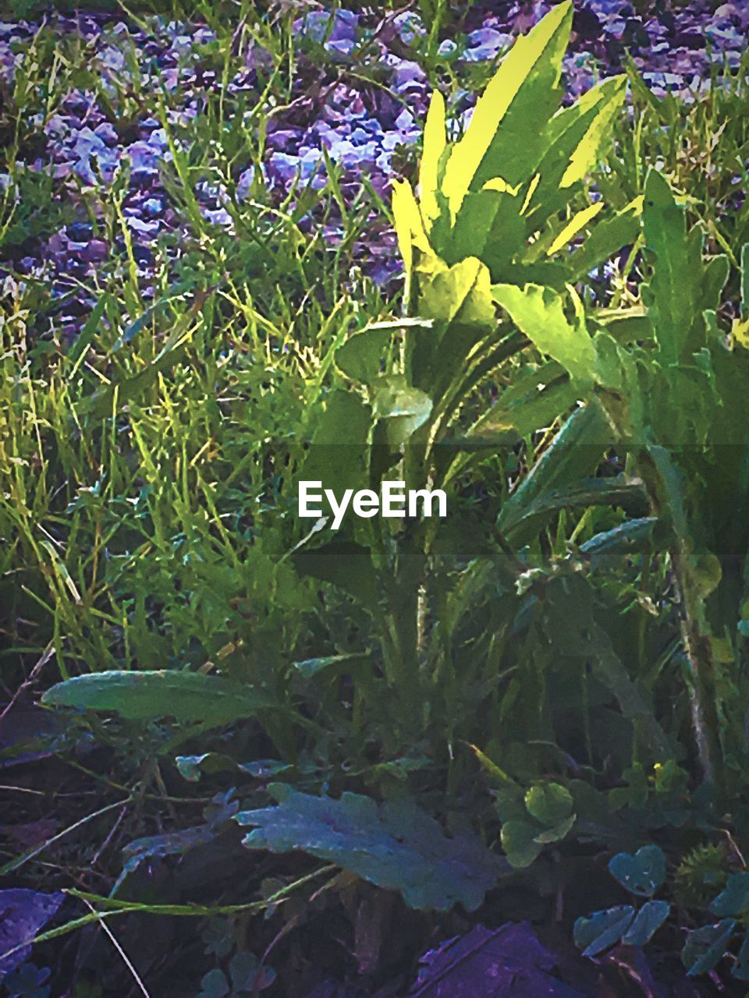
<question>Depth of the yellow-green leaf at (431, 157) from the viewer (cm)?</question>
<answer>Maybe 44.3 centimeters.</answer>
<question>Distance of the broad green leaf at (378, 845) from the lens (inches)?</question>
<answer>About 16.1 inches from the camera.</answer>
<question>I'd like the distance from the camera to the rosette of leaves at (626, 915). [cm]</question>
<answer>It's roughly 39.1 centimeters from the lens.</answer>
